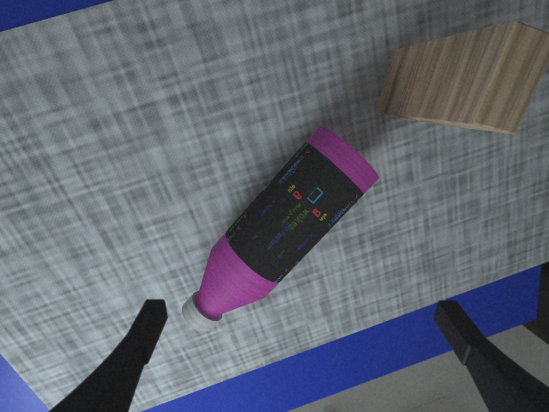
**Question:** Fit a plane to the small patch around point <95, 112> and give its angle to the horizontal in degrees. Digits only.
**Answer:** 0

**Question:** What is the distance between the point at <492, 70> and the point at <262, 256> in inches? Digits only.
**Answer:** 6.3

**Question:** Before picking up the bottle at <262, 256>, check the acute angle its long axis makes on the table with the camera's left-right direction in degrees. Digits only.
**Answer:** 48

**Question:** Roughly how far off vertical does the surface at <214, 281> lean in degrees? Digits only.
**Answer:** 40

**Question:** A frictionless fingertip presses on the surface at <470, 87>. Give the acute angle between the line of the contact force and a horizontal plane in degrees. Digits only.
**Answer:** 0

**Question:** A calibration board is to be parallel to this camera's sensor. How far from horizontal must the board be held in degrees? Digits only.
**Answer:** 23

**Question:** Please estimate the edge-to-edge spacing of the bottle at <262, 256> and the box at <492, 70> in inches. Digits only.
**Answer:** 1.6

